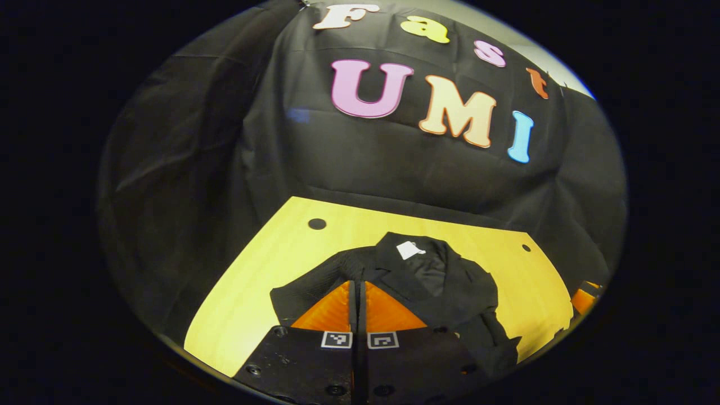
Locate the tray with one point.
not visible
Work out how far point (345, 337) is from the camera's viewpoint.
5.9 cm
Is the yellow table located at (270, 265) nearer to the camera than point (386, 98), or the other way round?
the yellow table located at (270, 265)
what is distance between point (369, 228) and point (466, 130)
59.1 cm
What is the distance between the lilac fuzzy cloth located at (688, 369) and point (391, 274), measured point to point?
no lilac fuzzy cloth visible
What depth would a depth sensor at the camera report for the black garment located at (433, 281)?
33.5 cm
